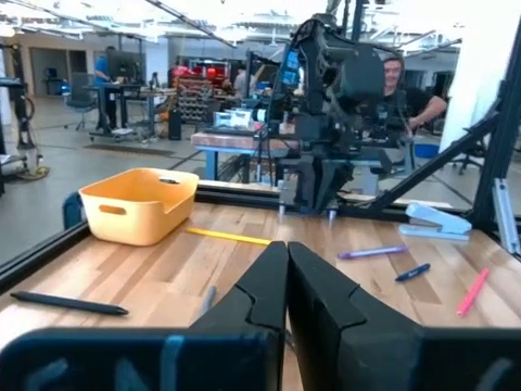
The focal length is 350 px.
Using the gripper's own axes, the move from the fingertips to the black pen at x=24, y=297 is 28.7 cm left, 19.3 cm down and 24.7 cm forward.
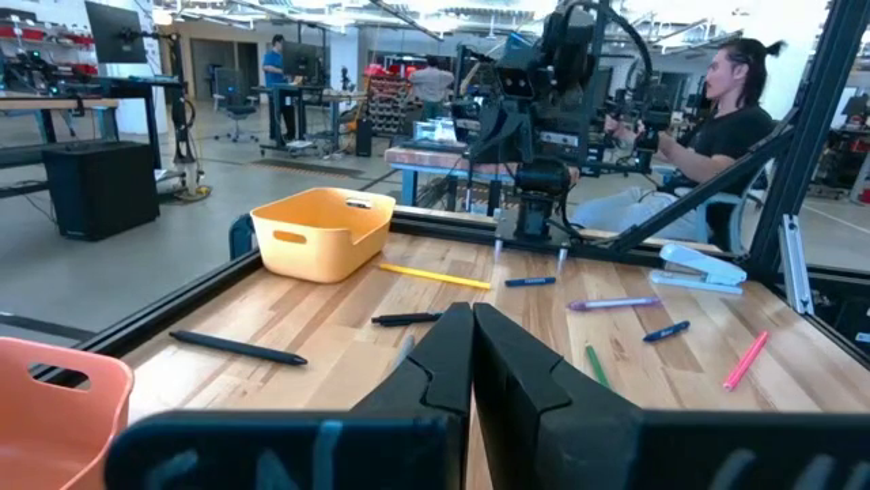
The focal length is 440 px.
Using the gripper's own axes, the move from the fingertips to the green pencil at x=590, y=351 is 15.0 cm right, 20.5 cm down and 30.3 cm forward.
